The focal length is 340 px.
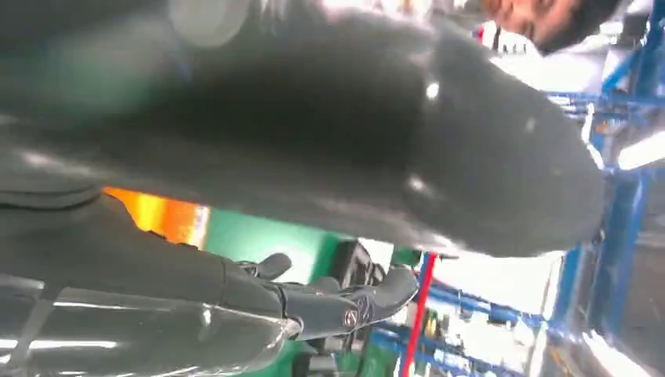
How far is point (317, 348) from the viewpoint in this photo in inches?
30.31
